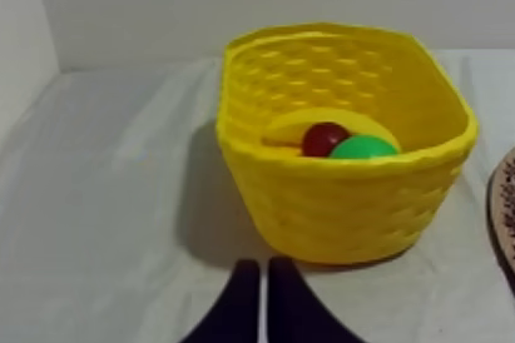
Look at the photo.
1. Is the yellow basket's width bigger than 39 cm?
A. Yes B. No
B
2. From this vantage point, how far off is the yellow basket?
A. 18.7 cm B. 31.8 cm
B
